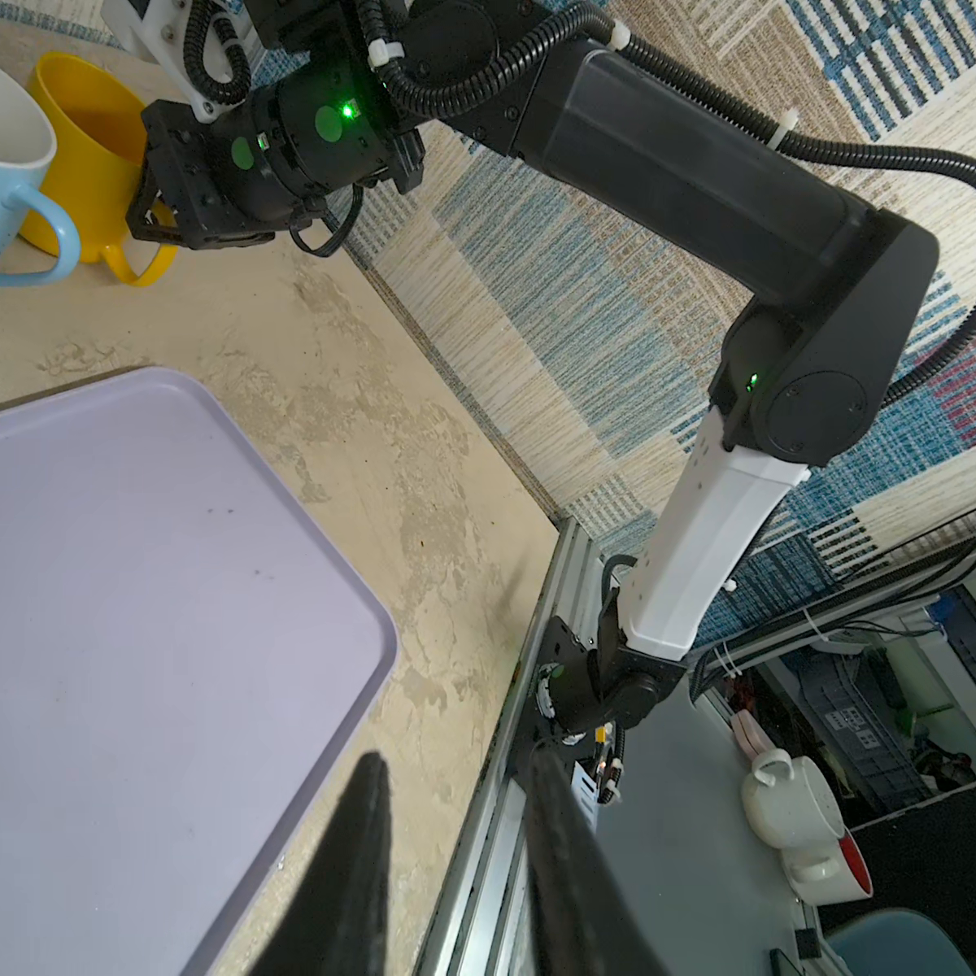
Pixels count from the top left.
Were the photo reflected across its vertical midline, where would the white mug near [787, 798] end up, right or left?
left
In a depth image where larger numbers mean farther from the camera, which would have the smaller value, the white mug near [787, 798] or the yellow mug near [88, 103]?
the yellow mug
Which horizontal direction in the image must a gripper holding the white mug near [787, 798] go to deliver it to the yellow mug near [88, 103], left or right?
left
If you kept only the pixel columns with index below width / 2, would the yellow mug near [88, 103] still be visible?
yes
